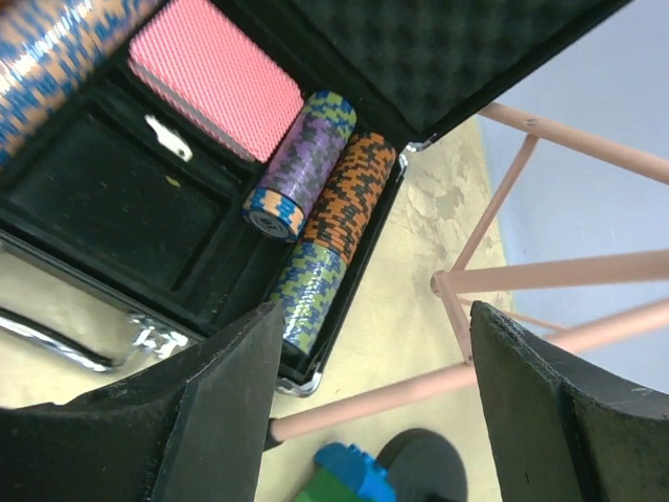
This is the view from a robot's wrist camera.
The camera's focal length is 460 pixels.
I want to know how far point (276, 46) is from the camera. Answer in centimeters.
Around 31.3 centimeters.

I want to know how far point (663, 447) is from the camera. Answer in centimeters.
Around 4.6 centimeters.

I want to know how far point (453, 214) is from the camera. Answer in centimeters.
Around 45.1 centimeters.

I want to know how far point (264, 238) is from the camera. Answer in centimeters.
Around 31.6 centimeters.

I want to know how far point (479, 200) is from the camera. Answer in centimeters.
Around 48.0 centimeters.

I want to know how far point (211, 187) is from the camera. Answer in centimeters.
Around 29.1 centimeters.

